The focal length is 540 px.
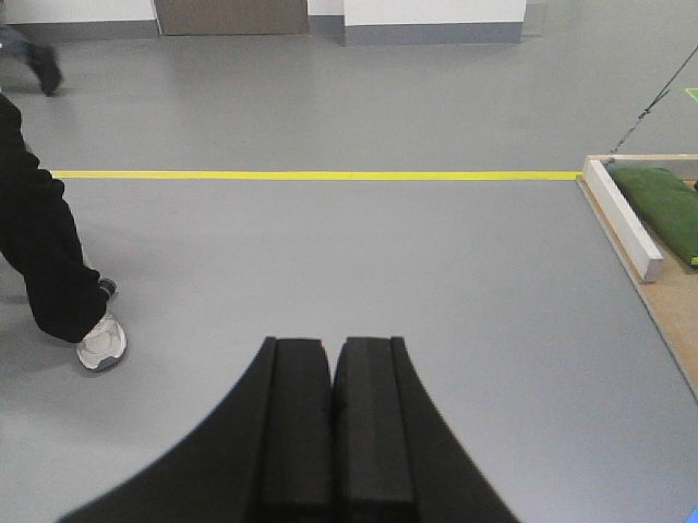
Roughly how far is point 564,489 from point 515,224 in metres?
0.818

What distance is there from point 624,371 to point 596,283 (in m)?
0.283

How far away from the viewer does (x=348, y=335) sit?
1.302 metres

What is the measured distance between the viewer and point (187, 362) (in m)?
1.252

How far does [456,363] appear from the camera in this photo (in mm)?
1206

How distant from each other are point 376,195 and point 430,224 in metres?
0.236

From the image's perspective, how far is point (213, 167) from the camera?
2.008 metres

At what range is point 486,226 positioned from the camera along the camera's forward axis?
1615 mm

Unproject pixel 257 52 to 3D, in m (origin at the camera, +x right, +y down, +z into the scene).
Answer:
(-0.443, -1.035, 3.032)

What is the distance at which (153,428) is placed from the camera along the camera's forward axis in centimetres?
111.4

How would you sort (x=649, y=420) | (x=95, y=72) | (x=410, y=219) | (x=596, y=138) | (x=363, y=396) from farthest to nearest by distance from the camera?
(x=95, y=72), (x=596, y=138), (x=410, y=219), (x=649, y=420), (x=363, y=396)

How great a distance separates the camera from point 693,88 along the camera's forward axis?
7.663ft

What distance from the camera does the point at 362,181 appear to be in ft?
6.111

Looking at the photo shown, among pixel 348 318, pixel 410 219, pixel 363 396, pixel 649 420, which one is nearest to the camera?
pixel 363 396

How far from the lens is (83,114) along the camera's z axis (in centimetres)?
245.5

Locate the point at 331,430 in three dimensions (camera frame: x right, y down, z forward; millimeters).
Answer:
(-1, 36, 100)

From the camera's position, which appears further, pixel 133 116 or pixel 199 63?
pixel 199 63

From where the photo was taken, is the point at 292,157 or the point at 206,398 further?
the point at 292,157

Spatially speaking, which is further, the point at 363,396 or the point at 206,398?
the point at 206,398

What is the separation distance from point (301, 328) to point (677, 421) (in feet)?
2.660

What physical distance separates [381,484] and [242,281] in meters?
1.415

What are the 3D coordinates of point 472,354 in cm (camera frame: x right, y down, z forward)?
(30.9, 26.9, 122.4)

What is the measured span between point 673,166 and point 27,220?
178.4 centimetres
